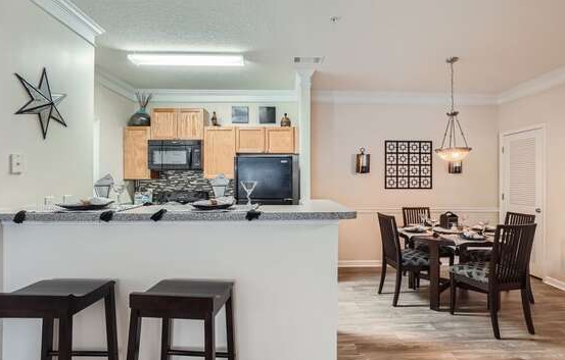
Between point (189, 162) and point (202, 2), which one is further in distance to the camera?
point (189, 162)

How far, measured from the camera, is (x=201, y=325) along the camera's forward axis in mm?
2106

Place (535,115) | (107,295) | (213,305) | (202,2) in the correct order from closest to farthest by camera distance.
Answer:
(213,305)
(107,295)
(202,2)
(535,115)

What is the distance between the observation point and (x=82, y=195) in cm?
299

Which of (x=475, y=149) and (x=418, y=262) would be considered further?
(x=475, y=149)

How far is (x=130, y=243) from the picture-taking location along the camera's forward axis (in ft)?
6.90

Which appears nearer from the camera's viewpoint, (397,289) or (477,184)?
(397,289)

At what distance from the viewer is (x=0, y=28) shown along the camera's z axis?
2.11 meters

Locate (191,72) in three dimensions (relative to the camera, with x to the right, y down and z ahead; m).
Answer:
(-1.10, -1.30, 4.40)

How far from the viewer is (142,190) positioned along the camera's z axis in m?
5.34

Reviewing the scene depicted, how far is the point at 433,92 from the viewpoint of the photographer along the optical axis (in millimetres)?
5179

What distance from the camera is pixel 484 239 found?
11.1 ft

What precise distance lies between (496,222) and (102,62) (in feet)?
18.8

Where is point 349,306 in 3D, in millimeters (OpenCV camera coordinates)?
(686, 1283, 3619)

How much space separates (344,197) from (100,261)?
3760 millimetres

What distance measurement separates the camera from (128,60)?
13.2 ft

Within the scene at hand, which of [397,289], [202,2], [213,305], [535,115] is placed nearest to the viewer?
[213,305]

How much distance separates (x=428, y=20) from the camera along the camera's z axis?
2881 millimetres

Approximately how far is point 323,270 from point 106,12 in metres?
2.55

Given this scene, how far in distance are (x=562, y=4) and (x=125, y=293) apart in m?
3.56

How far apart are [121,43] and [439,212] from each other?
15.3 feet

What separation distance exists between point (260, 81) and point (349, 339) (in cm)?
333

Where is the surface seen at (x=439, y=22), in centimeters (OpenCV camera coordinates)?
(130, -130, 291)
